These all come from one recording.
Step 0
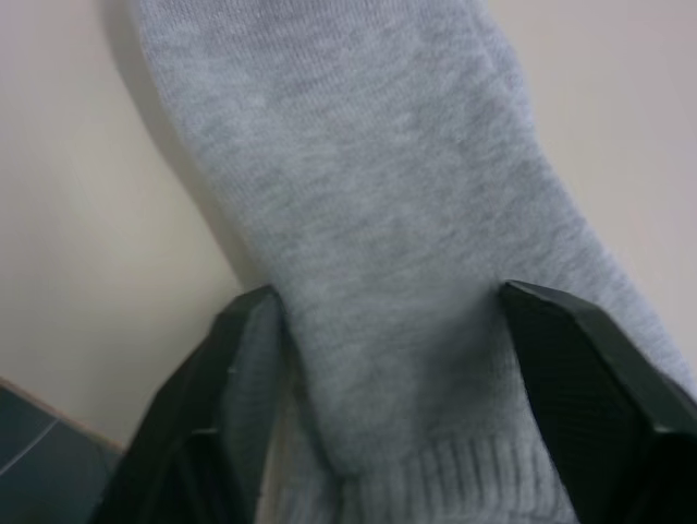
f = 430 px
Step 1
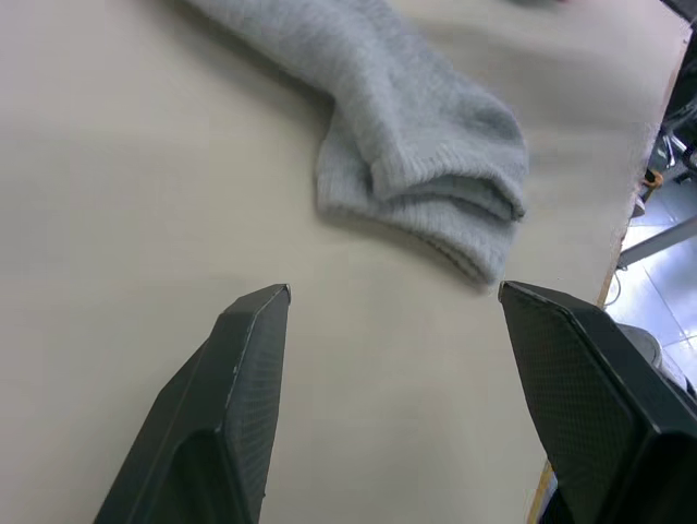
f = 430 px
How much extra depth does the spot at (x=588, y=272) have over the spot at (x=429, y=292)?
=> 3.6 cm.
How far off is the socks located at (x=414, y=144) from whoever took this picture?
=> 15.3 cm.
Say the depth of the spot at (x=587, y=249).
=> 18.9 cm.
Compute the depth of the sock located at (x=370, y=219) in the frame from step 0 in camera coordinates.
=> 9.7 cm.
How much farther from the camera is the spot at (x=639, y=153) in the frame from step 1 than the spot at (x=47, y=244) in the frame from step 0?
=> 15.4 cm.
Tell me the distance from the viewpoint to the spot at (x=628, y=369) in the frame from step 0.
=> 6.2 cm.
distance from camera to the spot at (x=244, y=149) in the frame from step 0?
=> 10.1 cm.
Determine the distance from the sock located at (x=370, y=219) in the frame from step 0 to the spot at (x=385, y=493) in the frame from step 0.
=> 5.6 cm.
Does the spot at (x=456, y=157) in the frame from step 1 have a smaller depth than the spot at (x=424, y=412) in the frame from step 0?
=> No.
